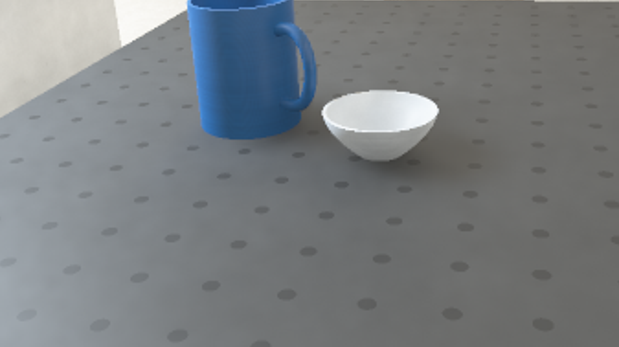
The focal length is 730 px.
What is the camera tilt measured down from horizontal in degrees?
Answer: 26 degrees
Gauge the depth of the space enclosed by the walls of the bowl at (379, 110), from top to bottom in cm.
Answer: 2.8 centimeters
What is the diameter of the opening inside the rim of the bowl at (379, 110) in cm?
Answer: 8.0 centimeters
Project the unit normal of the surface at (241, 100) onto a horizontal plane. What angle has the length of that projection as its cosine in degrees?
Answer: 0 degrees
